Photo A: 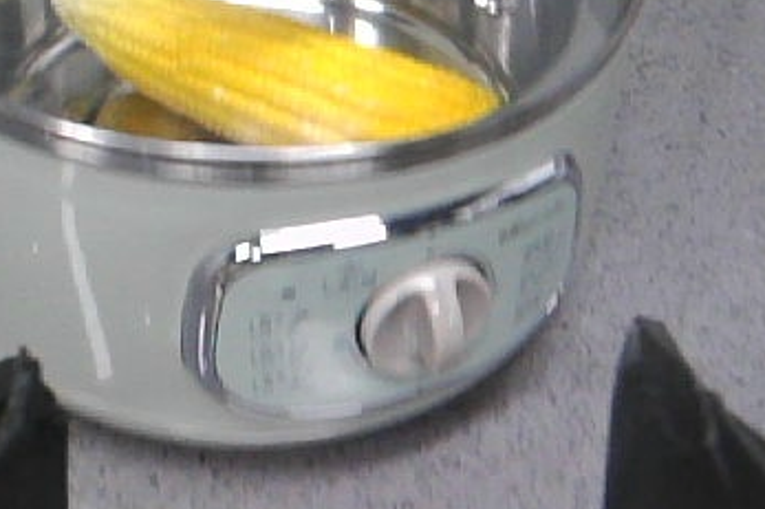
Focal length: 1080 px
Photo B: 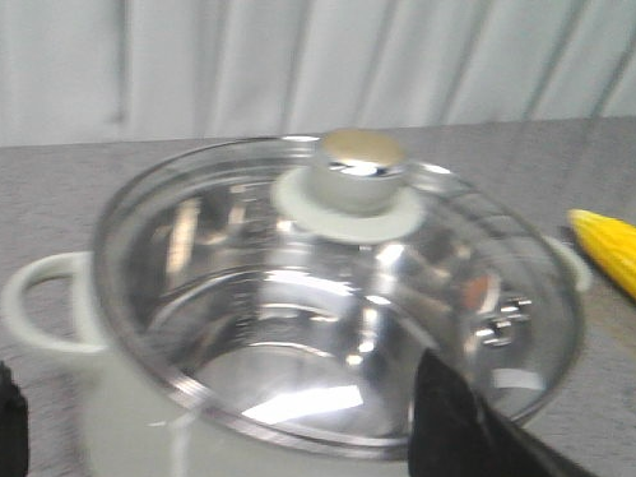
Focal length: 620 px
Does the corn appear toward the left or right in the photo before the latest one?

left

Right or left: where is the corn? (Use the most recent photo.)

right

